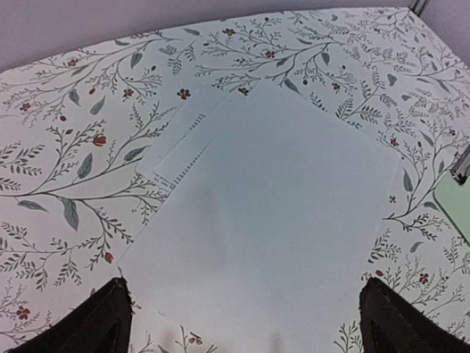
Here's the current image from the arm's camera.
is the metal clip more right than the gripper fingers
(Y/N)
Answer: Y
What's the approach distance from the fingertips to the metal clip?
Answer: 270 mm
